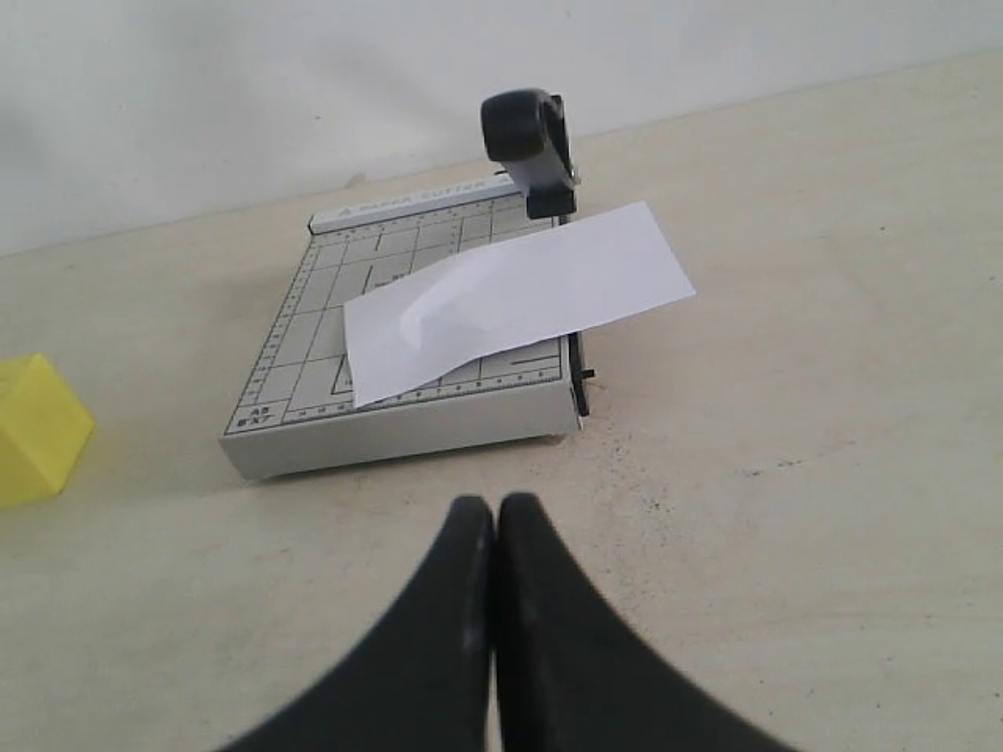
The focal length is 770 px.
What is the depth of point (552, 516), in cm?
34.4
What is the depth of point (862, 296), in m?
0.407
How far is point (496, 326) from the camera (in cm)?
40.0
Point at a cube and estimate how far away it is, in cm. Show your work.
Position in the image: (47, 426)
Edge pixels: (47, 359), (47, 497)
Size in pixels = 497 - 359 = 138 px
True size: about 8.0 cm
Distance = focal length * true size / size in pixels = 770 * 8.0 / 138 = 44.6 cm
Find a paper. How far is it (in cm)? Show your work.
Position in the image: (597, 270)
Edge pixels: (348, 350), (666, 243)
Size in pixels = sqrt((666 - 348)^2 + (350 - 243)^2) = 336 px
True size: about 17.5 cm
Distance = focal length * true size / size in pixels = 770 * 17.5 / 336 = 40.1 cm
